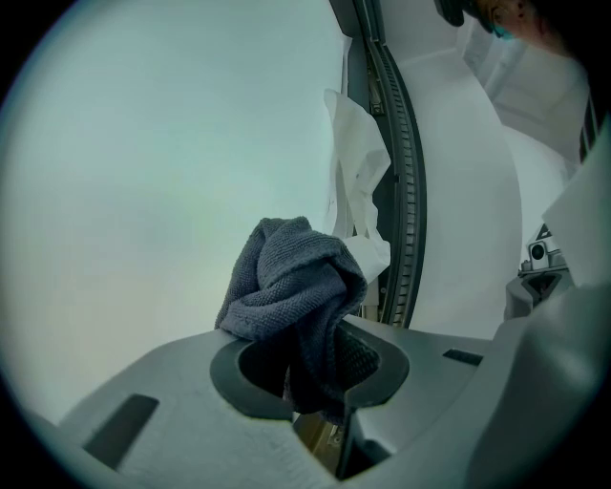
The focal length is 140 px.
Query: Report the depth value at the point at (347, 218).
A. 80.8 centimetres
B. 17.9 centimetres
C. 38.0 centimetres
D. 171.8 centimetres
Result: B
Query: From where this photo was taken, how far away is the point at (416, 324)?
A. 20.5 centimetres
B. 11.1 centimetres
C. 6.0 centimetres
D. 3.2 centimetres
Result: A
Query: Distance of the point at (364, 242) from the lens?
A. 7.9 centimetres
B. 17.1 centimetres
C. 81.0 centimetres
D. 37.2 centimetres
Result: B
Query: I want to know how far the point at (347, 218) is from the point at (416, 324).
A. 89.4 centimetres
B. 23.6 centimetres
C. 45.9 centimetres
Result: B
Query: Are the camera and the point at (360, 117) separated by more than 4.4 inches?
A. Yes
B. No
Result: A
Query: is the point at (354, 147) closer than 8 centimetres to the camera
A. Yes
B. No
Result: B
